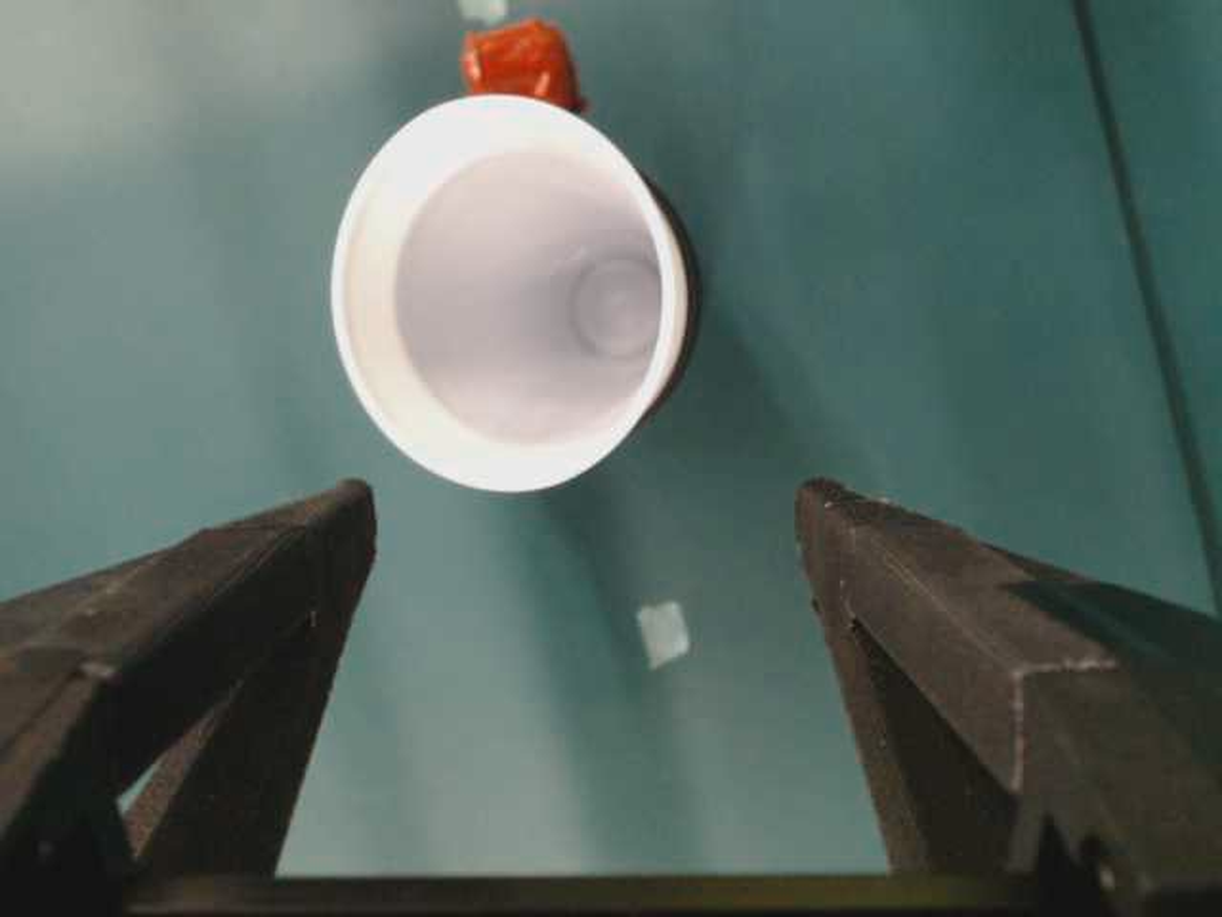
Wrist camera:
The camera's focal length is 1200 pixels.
**Question:** will need to grip the small pale scrap, how wide is it
(in millimeters) A rough figure will do.
**Answer:** 14

**Question:** Measure the cup holder @ (x=673, y=287) to the paper cup @ (x=512, y=287), straight line. (in millimeters) A rough figure will do.
**Answer:** 78

**Question:** Length of the straight line joining the small pale scrap @ (x=663, y=633) and the teal table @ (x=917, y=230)? (in millimeters) A rough figure will do.
**Answer:** 133

**Question:** From where this photo was taken, how far away is the orange-red handle? (in millimeters) A rough figure will do.
**Answer:** 262

**Question:** The teal table vs the cup holder, which is nearer the lens?
**Answer:** cup holder

